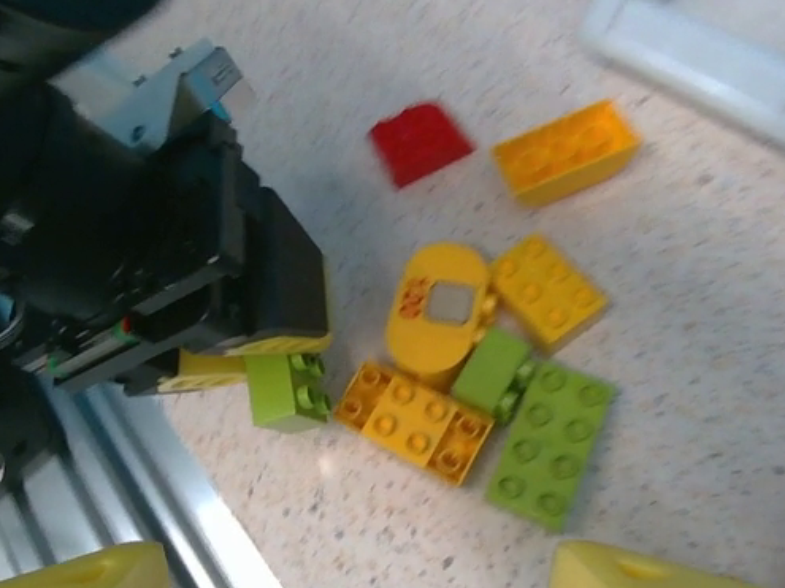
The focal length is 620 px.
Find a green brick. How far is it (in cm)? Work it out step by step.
Pixel: (565, 403)
Opposite edges: (522, 515), (577, 373)
Apparent size = √((577 - 522)² + (515 - 373)²) = 152 px
Physical size ≈ 6.3 cm
Depth = focal length × physical size / apparent size = 620 × 6.3 / 152 = 25.7 cm
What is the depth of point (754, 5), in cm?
33.0
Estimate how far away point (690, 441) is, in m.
0.256
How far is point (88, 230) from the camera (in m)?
0.163
